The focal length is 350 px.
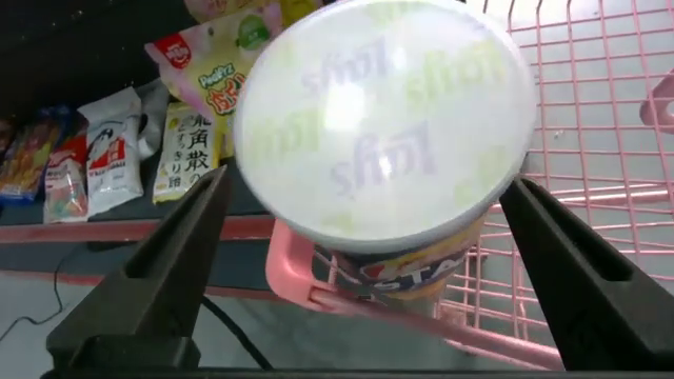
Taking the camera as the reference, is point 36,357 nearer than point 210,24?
No

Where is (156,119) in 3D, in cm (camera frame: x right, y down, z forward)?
(-32.8, -13.0, 63.5)

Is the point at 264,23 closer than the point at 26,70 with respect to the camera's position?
Yes

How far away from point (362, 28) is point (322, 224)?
0.047 m

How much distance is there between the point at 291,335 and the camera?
920mm

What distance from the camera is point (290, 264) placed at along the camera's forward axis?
17.2 centimetres

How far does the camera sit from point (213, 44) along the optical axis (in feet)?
1.189

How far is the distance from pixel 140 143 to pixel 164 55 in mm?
267

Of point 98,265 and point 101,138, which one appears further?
point 98,265

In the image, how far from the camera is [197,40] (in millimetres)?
366

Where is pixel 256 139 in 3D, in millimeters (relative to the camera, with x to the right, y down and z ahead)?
(-17, -11, 75)

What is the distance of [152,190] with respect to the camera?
22.77 inches

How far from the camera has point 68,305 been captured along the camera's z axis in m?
1.271

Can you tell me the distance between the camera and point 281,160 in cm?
7.1

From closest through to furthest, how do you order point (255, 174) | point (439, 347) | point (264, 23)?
1. point (255, 174)
2. point (264, 23)
3. point (439, 347)

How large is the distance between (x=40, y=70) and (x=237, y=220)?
582 millimetres

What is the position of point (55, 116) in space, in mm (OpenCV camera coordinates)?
(-624, -165, 769)

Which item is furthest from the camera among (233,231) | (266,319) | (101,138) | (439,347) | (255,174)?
(266,319)

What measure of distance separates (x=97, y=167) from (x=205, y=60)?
385 mm

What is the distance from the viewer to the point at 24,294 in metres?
1.409

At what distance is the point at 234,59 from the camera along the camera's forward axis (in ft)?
1.168

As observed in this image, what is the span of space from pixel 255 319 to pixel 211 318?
15.1 centimetres

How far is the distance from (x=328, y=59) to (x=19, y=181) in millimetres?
915
